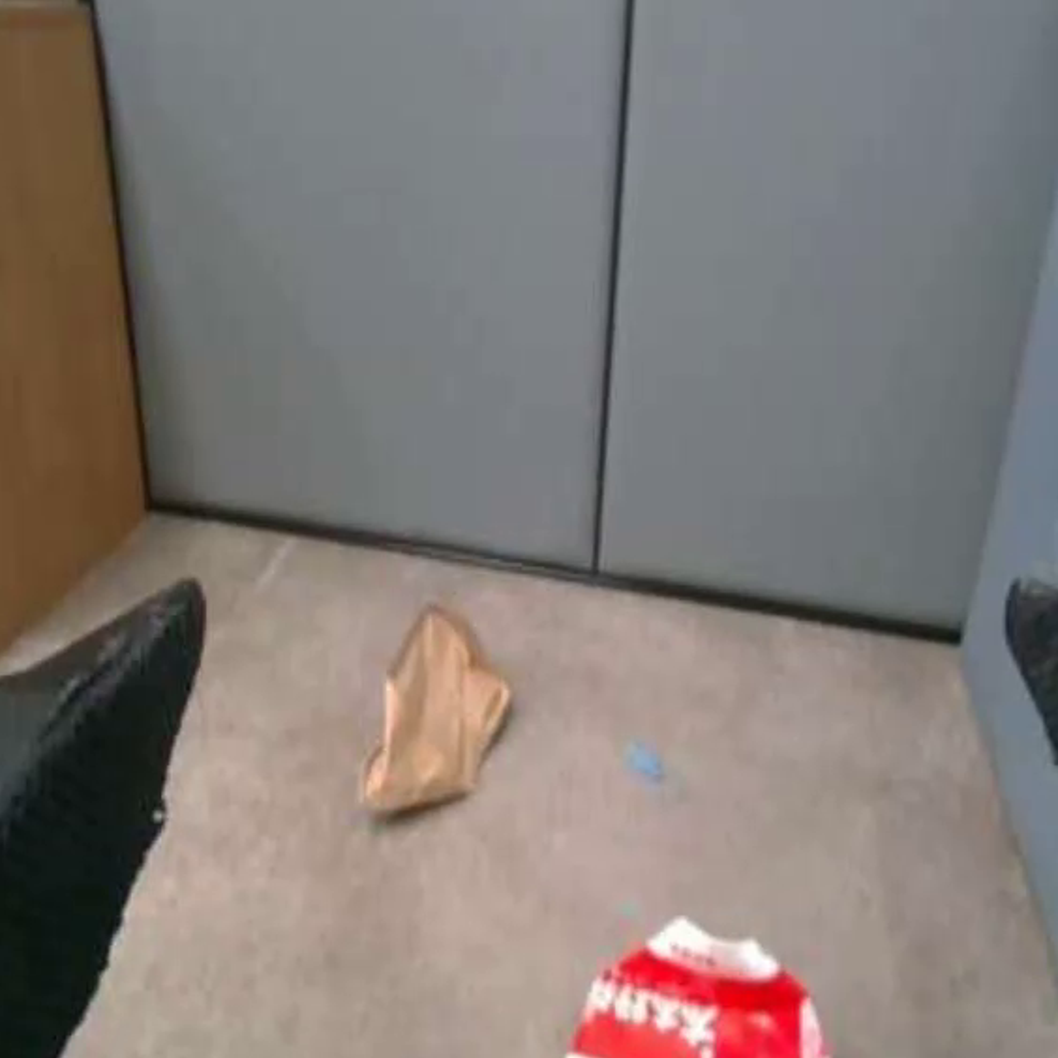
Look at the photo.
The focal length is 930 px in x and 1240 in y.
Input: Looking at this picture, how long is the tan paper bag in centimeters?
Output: 19.1 centimetres
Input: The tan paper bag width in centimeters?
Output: 11.5 centimetres
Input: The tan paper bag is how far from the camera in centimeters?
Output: 83.2 centimetres
